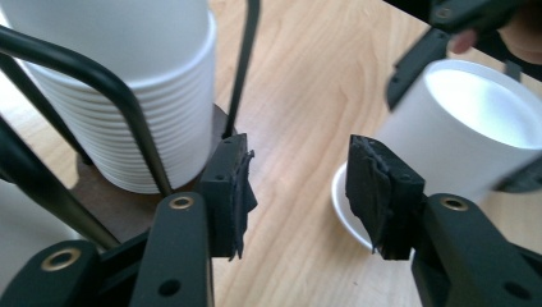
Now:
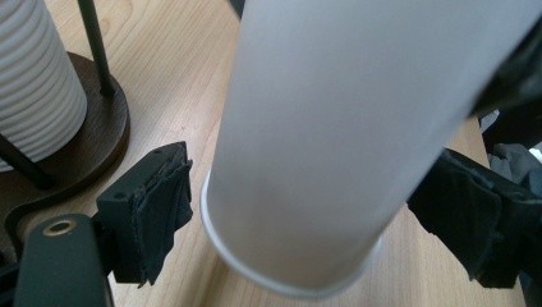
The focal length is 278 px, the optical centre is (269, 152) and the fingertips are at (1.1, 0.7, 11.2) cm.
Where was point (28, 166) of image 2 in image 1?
[168, 191]
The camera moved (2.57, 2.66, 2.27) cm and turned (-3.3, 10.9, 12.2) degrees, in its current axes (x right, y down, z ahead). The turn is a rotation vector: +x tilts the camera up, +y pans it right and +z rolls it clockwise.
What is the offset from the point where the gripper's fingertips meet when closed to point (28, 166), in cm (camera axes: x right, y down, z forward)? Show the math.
In image 1: (168, 191)
Lens distortion: small
Corrected for the turn = (168, 191) rotated by (3.3, -10.9, -12.2) degrees = (115, 206)
Disparity in x = 115 − 28 = 87 px
Pixels from centre = 115 − 269 = -154 px
Depth = (focal length × move right − pixels from centre × move ahead) ÷ disparity = (278 × 2.57 − (-154) × 2.27) ÷ 87 = (714.46 − (-349.58)) ÷ 87 = 1064.04 ÷ 87 = 12.2 cm
Right of the camera = (x − centre x) × depth ÷ focal length = (28 − 269) × 12.2 ÷ 278 = -10.6 cm
Down from the camera = (y − centre y) × depth ÷ focal length = (166 − 152) × 12.2 ÷ 278 = 0.6 cm
From the fingertips = (right, down, depth) − fingertips = (-10.6, 0.6, 12.2) − (1.1, 0.7, 11.2) = (-11.7, -0.1, 1.0) cm
Between the fingers? no
